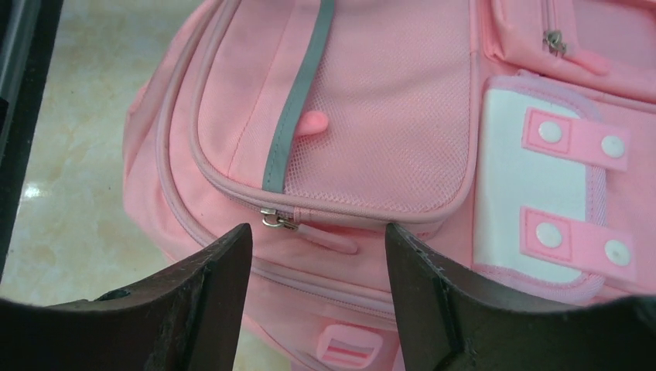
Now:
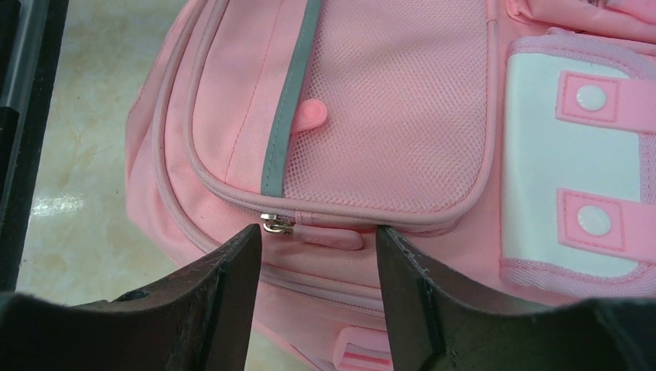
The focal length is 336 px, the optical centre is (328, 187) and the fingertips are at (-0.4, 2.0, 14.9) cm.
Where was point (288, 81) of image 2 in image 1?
[293, 91]
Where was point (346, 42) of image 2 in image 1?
[348, 69]
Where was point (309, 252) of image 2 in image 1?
[303, 248]
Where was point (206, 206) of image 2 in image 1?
[206, 202]
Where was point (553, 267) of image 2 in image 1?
[515, 273]
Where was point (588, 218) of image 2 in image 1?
[544, 233]
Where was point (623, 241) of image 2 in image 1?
[570, 253]
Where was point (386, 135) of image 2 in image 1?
[380, 145]
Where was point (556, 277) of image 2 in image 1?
[517, 281]
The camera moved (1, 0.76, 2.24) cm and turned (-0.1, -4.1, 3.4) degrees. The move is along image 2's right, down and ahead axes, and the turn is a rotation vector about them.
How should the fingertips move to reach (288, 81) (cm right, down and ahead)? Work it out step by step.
In image 1: (293, 91)
Lens distortion: small
With the camera's turn undone = (293, 91) rotated by (0.1, 4.1, -3.4) degrees = (312, 92)
Parallax in x = 312 − 288 = 24 px
Pixels from centre = 312 − 328 = -16 px
Depth = (focal length × move right − pixels from centre × move ahead) ÷ parallax = (336 × 1 − (-16) × 2.24) ÷ 24 = (336 − (-35.84)) ÷ 24 = 371.84 ÷ 24 = 15.5 cm
Right of the camera = (x − centre x) × depth ÷ focal length = (288 − 328) × 15.5 ÷ 336 = -1.8 cm
Down from the camera = (y − centre y) × depth ÷ focal length = (81 − 187) × 15.5 ÷ 336 = -4.9 cm
From the fingertips = (right, down, depth) − fingertips = (-1.8, -4.9, 15.5) − (-0.4, 2.0, 14.9) = (-1.4, -6.9, 0.6) cm
Between the fingers? no
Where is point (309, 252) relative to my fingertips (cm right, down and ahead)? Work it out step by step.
In image 1: (303, 248)
Lens distortion: small
With the camera's turn undone = (303, 248) rotated by (0.1, 4.1, -3.4) degrees = (331, 248)
Parallax in x = 331 − 309 = 22 px
Pixels from centre = 331 − 328 = 3 px
Depth = (focal length × move right − pixels from centre × move ahead) ÷ parallax = (336 × 1 − 3 × 2.24) ÷ 22 = (336 − 6.72) ÷ 22 = 329.28 ÷ 22 = 15.0 cm
Right of the camera = (x − centre x) × depth ÷ focal length = (309 − 328) × 15.0 ÷ 336 = -0.8 cm
Down from the camera = (y − centre y) × depth ÷ focal length = (252 − 187) × 15.0 ÷ 336 = 2.9 cm
From the fingertips = (right, down, depth) − fingertips = (-0.8, 2.9, 15.0) − (-0.4, 2.0, 14.9) = (-0.4, 0.9, 0.1) cm
Between the fingers? yes
